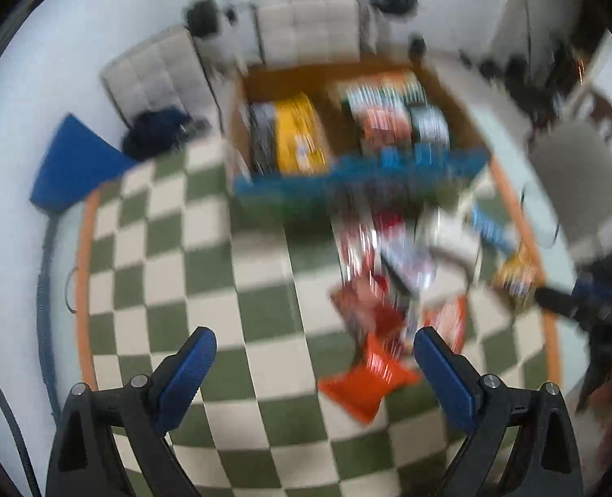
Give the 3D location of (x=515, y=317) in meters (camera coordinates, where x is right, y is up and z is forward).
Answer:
(0.331, -0.106, 0.279)

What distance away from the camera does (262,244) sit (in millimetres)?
342

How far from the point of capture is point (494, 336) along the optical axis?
0.274 m

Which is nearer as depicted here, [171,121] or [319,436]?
[319,436]

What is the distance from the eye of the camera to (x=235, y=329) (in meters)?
0.304

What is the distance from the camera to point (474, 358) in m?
0.268

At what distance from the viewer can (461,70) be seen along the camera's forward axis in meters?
1.639

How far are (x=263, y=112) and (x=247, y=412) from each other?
452 mm

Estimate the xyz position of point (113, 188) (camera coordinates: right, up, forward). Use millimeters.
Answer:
(-414, 132, 407)

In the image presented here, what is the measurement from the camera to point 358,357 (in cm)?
28.4

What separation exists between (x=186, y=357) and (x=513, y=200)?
0.531 m

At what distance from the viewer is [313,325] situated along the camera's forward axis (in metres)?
0.302

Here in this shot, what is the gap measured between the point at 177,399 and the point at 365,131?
328mm

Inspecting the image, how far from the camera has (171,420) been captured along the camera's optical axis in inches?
2.27

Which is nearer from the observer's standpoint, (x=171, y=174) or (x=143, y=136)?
(x=171, y=174)

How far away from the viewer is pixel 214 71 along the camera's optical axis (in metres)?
1.540

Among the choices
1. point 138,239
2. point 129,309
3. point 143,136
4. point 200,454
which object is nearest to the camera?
point 200,454

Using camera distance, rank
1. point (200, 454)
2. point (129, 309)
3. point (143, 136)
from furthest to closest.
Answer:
point (143, 136)
point (129, 309)
point (200, 454)

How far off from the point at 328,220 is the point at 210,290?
0.623ft

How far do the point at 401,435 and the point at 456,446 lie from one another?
100mm

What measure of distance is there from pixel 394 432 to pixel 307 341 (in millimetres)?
174

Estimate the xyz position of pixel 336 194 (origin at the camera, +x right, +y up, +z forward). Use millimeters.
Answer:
(34, 61, 273)

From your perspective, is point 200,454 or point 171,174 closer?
point 200,454
